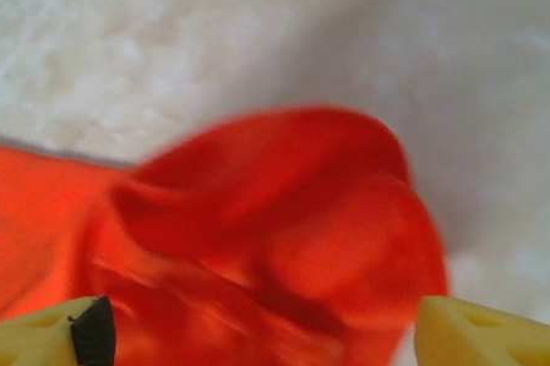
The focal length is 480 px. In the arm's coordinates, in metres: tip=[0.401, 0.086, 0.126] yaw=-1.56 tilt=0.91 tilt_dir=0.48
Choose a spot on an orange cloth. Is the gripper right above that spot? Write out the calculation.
Orange cloth: pixel (265, 258)
Where the gripper would land: (401, 311)
Error right in the picture ≈ -0.048 m
Error up in the picture ≈ 0.020 m
Picture right, in the arm's axes = (cos(yaw), sin(yaw)) = (cos(-1.56), sin(-1.56)) = (0.011, -1.000)
Picture up, in the arm's axes = (-sin(yaw), cos(yaw)) = (1.000, 0.011)
Move = error right · picture right + error up · picture up = -0.048 · (0.011, -1.000) + 0.020 · (1.000, 0.011) = (0.019, 0.048) m
Goal = tip + move = (0.401, 0.086) + (0.019, 0.048) = (0.420, 0.134) m
Distance to move = √(0.019² + 0.048²) = 0.052 m
Lined up (within 0.02 m)? 0.052 ≥ 0.02, so no
